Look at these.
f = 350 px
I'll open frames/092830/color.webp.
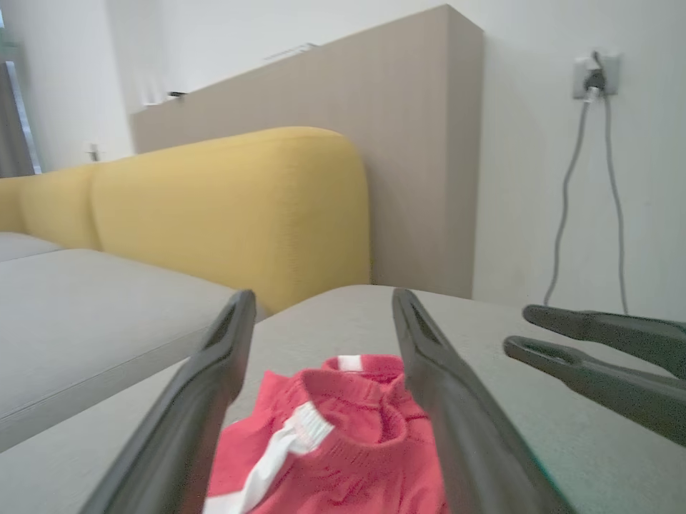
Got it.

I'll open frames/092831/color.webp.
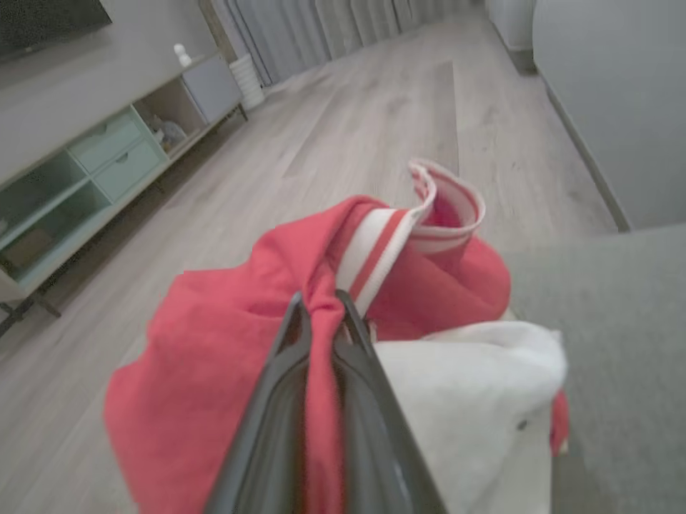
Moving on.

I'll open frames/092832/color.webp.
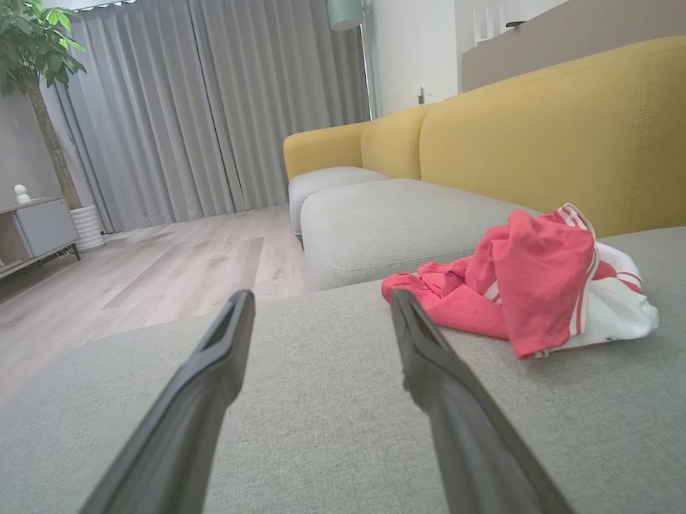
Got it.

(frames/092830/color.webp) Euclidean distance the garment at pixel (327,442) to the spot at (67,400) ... 45.3 cm
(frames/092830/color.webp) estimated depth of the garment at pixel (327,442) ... 16.9 cm
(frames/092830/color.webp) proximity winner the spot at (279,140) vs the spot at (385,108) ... The spot at (279,140)
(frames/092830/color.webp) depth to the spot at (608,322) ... 18.2 cm
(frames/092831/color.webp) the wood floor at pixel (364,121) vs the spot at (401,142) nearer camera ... The spot at (401,142)
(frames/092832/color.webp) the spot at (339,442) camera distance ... 23.2 cm
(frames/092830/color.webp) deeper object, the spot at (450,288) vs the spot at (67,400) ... The spot at (450,288)
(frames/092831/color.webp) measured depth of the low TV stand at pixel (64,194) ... 140.2 cm
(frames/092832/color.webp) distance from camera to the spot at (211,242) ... 247.6 cm
